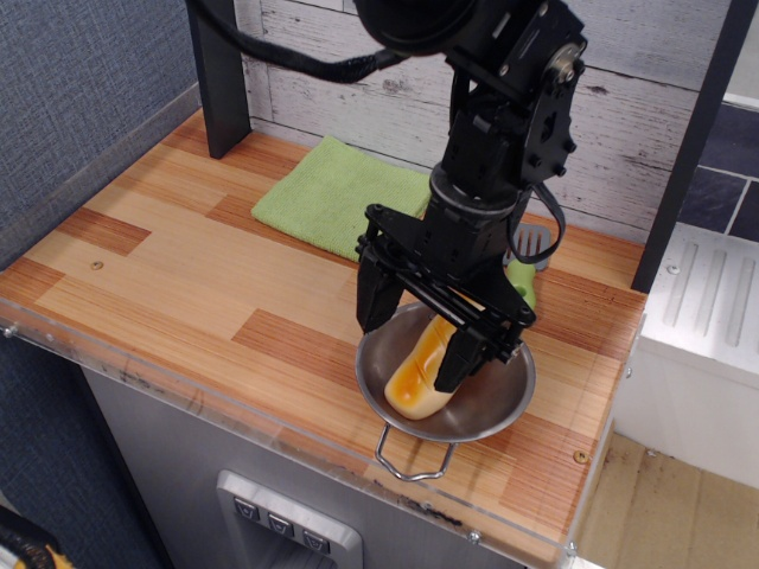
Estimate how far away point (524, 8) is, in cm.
24.2
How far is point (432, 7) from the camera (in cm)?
20.2
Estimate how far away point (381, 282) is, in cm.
37.1
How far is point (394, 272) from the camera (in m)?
0.371
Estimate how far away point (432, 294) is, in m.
0.359
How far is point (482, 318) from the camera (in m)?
0.342
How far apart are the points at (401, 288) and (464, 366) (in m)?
0.067
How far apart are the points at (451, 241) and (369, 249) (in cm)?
5.4
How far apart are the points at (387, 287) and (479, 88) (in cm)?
12.0
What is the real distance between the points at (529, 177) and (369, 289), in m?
0.110
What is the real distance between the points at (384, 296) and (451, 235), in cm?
7.2
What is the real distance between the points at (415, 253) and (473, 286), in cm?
3.2
